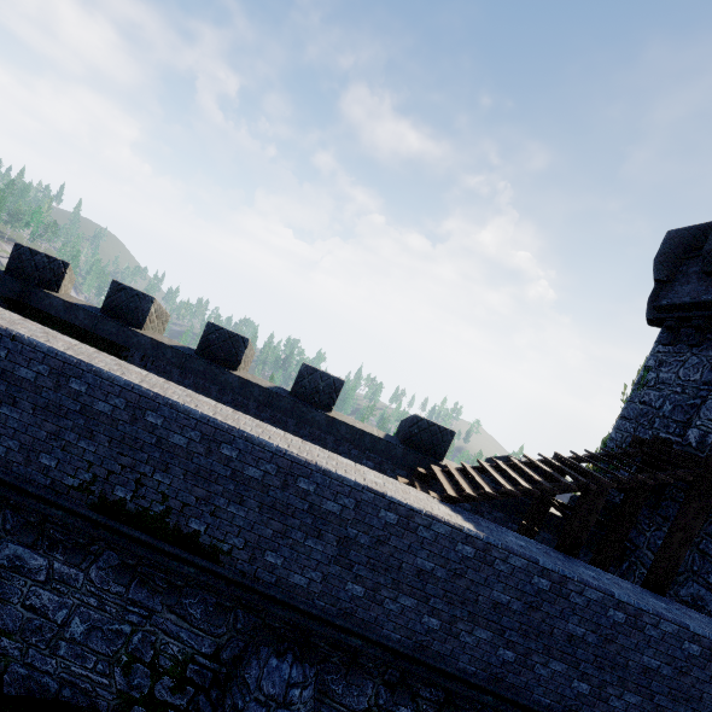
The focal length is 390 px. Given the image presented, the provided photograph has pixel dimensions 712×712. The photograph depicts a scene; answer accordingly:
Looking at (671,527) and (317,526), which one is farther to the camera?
(671,527)

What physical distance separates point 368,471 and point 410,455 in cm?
355

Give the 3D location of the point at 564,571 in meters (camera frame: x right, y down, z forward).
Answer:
(3.78, 3.94, 7.20)

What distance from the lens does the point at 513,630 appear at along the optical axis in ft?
23.7

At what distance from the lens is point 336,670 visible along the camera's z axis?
304 inches

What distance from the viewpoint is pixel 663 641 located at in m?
7.28

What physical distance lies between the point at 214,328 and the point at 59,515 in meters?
5.68

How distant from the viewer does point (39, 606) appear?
24.7 ft

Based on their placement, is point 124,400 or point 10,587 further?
point 10,587

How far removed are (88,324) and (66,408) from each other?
4867 millimetres

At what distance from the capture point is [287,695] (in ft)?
22.9

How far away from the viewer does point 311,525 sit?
701 centimetres

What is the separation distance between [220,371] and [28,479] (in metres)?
4.84

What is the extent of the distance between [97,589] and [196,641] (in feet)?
7.28

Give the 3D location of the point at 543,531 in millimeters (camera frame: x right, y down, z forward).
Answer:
(5346, 5035, 11266)

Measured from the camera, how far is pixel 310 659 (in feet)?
24.7

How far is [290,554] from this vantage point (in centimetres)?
704

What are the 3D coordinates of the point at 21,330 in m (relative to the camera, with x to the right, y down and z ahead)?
(-6.18, -0.47, 6.91)

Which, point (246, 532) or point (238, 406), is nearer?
point (246, 532)

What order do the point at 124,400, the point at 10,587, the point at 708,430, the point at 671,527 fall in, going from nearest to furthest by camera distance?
the point at 124,400, the point at 10,587, the point at 671,527, the point at 708,430

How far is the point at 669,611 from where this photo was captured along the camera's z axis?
753 centimetres

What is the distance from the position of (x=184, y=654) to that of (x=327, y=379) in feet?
22.6

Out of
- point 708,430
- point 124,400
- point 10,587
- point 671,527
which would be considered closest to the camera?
point 124,400
